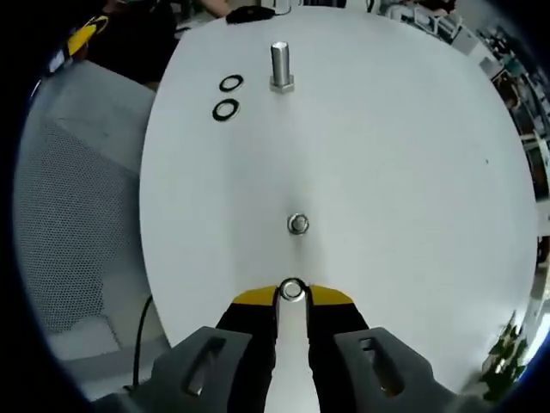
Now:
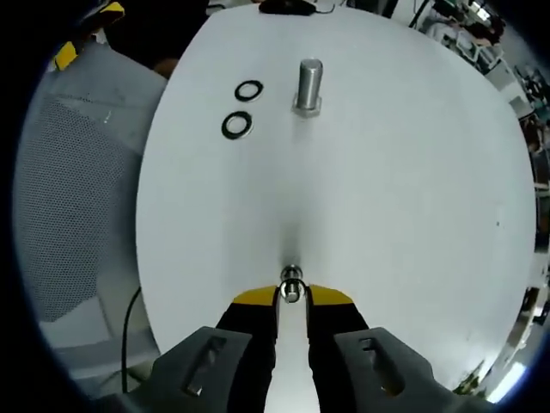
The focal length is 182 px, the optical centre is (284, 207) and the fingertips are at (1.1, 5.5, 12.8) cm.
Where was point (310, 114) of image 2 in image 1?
[286, 90]
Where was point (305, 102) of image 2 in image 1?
[280, 80]
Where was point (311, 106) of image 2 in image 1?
[286, 81]
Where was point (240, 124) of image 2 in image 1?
[228, 109]
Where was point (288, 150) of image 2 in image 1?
[272, 123]
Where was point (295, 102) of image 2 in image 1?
[272, 82]
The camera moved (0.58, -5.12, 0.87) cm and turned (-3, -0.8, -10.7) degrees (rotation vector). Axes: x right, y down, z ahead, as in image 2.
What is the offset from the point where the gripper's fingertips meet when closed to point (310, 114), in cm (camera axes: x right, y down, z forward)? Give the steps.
Match in image 1: (286, 90)
Lens distortion: too large to triangulate
Depth ~ 17.0 cm
Right of the camera ~ 2.7 cm
Down from the camera ~ -9.6 cm
Offset = (right, down, depth) - fingertips = (2.7, -9.6, 17.0) - (1.1, 5.5, 12.8) = (1.6, -15.1, 4.2) cm
Would closing now pinch that exact spot? no
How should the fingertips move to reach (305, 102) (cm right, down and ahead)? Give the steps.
Match in image 1: (280, 80)
Lens distortion: too large to triangulate
Depth ~ 15.7 cm
Right of the camera ~ 2.1 cm
Down from the camera ~ -10.3 cm
Offset = (right, down, depth) - fingertips = (2.1, -10.3, 15.7) - (1.1, 5.5, 12.8) = (1.0, -15.8, 2.9) cm
Would closing now pinch that exact spot? no
